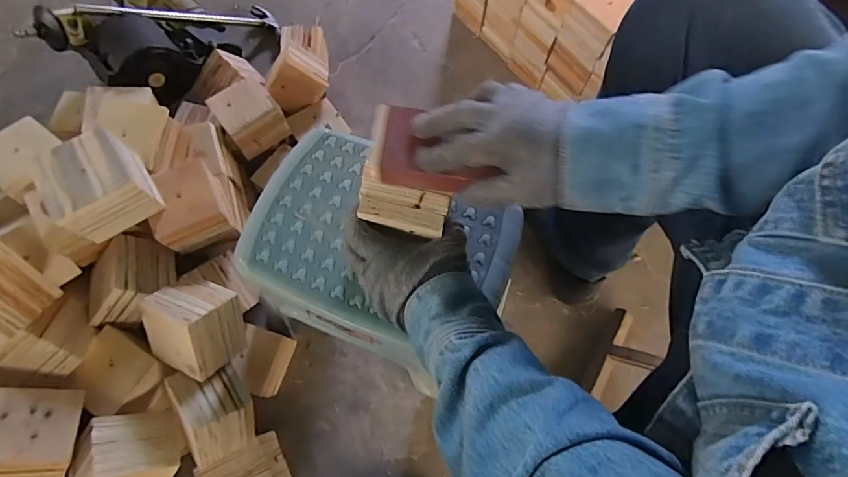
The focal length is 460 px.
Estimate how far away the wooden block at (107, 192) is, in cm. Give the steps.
Edge pixels: (46, 213), (141, 161)
Actual size ≈ 13.7 cm
Size in pixels = √((141 − 46)² + (213 − 161)²) = 108 px
Depth = focal length × actual size / size in pixels = 460 × 13.7 / 108 = 58.4 cm
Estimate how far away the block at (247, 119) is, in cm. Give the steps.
Edge pixels: (227, 87), (272, 147)
Actual size ≈ 13.2 cm
Size in pixels = √((272 − 227)² + (147 − 87)²) = 75 px
Depth = focal length × actual size / size in pixels = 460 × 13.2 / 75 = 81.0 cm
